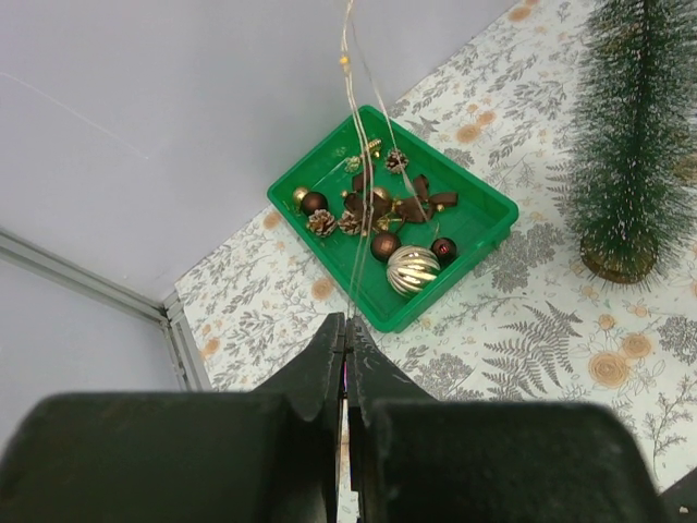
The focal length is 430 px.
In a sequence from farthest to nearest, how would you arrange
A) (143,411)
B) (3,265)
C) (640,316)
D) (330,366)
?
(3,265)
(640,316)
(330,366)
(143,411)

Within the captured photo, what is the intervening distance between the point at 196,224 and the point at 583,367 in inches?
25.84

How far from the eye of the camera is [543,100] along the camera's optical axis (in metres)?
0.687

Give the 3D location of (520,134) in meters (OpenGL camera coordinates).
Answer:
(0.272, 0.210, -0.676)

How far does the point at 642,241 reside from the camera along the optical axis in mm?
443

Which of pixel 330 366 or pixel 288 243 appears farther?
pixel 288 243

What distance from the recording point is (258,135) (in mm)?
725

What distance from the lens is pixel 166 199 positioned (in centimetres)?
71.6

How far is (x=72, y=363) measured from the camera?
23.22 inches

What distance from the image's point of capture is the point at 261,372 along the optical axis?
0.671 meters

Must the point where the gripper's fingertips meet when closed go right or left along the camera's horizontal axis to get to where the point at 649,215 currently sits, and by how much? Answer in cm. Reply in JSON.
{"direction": "right", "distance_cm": 30.1}

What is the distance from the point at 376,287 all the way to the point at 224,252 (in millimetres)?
340

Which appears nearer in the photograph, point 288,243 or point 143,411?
point 143,411

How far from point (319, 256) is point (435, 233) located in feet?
0.591

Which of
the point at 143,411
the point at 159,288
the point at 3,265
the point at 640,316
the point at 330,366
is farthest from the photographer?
the point at 159,288

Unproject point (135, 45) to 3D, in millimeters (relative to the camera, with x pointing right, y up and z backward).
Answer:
(-280, 288, -549)

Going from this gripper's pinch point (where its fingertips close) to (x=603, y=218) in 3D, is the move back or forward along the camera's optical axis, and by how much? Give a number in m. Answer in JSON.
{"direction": "forward", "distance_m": 0.290}

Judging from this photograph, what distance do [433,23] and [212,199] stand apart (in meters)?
0.508

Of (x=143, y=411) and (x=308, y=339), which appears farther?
(x=308, y=339)

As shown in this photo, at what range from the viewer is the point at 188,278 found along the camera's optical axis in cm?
83.7

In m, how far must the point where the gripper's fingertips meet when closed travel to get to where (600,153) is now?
0.383

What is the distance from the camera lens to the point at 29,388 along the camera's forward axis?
0.508m

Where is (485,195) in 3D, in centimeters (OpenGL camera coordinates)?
(18.8, 9.7, -59.0)

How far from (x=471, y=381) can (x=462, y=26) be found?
65.0cm

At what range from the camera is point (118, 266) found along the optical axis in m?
0.755

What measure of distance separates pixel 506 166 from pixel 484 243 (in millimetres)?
183

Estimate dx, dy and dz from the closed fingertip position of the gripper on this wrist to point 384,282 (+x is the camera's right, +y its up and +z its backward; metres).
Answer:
(0.055, -0.007, -0.503)
